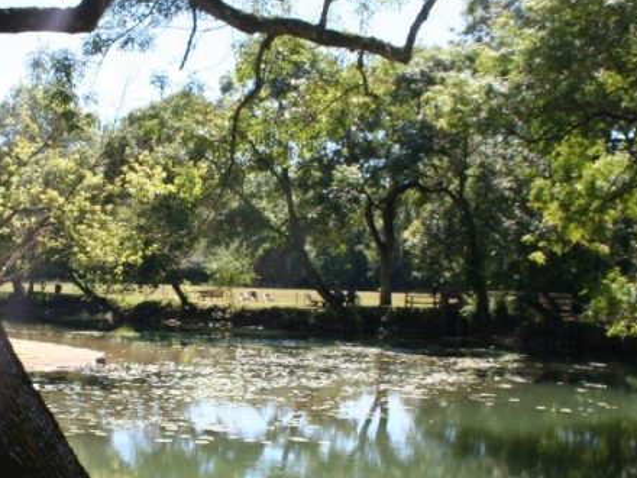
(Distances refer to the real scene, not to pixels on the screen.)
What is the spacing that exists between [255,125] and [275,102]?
30 centimetres

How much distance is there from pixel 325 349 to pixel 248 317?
899 cm

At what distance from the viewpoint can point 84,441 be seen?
14671 mm

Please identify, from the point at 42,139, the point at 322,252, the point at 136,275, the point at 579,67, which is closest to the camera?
the point at 579,67

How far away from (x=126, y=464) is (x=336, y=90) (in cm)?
625

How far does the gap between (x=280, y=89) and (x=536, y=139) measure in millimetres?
7218

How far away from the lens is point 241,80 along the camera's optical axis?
974 centimetres

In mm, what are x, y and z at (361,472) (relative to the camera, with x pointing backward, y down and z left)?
(-14130, 3333, -603)

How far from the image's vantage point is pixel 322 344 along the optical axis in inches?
1383

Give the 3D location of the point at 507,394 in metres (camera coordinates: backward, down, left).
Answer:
(-22.83, 3.51, -4.16)

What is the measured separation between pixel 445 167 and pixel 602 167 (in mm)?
17189

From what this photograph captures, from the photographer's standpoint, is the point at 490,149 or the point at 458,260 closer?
the point at 490,149

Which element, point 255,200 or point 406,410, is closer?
point 406,410

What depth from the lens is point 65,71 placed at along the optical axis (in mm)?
8059

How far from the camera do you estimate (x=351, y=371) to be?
26.6m

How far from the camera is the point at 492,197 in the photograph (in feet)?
117

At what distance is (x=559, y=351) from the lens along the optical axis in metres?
33.3

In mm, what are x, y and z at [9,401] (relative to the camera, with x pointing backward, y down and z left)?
(-4983, 851, 1617)

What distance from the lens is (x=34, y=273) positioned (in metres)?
45.8

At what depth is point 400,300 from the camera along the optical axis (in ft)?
169

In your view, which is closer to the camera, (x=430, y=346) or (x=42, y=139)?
(x=42, y=139)

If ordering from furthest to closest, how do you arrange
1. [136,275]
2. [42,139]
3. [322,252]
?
[322,252] > [136,275] > [42,139]

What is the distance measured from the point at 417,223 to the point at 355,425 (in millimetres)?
21992
